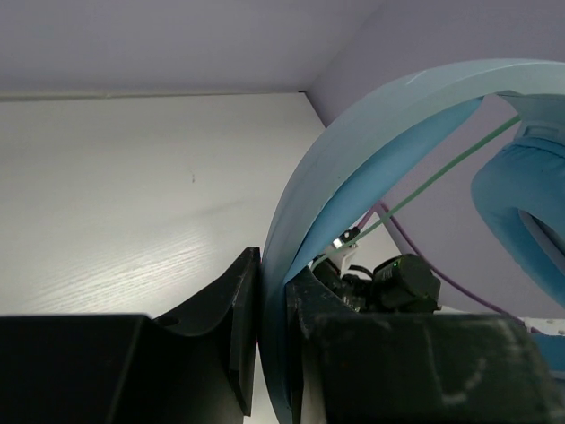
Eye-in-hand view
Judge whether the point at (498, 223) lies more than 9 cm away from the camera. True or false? True.
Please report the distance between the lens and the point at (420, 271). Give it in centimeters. 43.7 cm or so.
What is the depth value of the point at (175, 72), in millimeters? Estimated at 680 mm.
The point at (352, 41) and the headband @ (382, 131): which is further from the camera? The point at (352, 41) is deeper.
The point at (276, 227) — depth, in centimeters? It's roughly 11.8 cm from the lens.
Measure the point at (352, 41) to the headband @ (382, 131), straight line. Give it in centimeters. They're about 90.0 cm apart.
